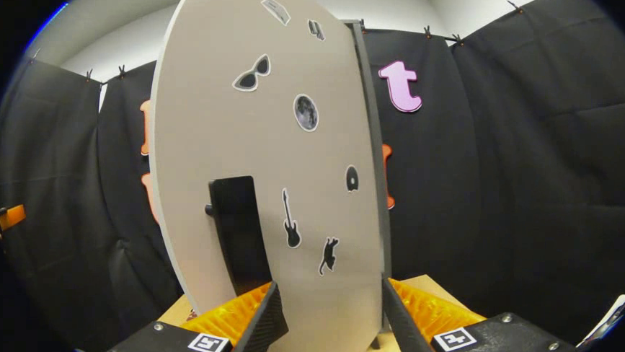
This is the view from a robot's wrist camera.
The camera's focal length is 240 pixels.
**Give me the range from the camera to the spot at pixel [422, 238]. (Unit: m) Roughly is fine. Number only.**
0.89

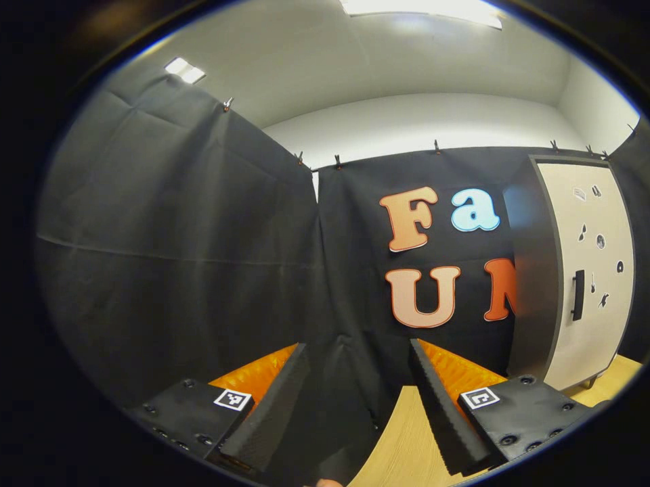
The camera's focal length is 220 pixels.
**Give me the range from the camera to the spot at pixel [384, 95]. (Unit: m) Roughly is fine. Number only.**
1.60

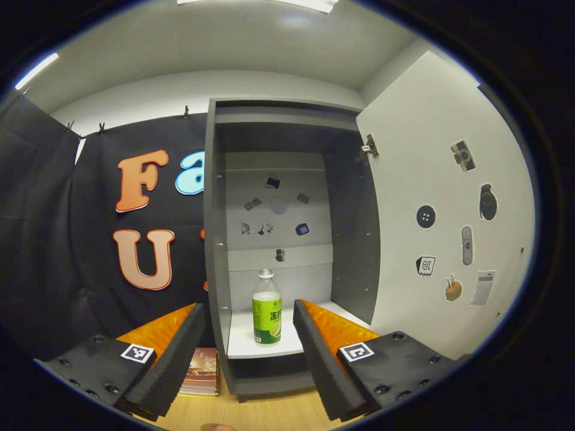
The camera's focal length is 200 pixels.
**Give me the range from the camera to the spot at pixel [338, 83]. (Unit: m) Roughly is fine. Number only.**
1.65

